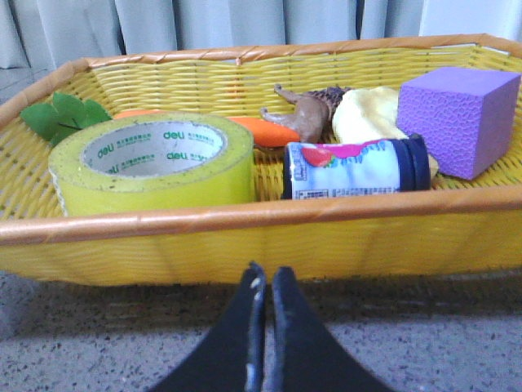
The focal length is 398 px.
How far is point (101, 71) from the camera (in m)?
0.383
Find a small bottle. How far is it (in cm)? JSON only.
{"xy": [359, 167], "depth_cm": 22.1}
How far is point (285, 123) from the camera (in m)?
0.325
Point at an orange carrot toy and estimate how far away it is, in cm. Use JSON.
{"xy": [261, 131], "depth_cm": 30.8}
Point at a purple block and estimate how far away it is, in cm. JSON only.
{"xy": [458, 118], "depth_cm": 26.5}
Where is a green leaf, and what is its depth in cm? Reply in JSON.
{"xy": [61, 117], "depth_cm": 29.2}
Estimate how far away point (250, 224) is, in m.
0.145
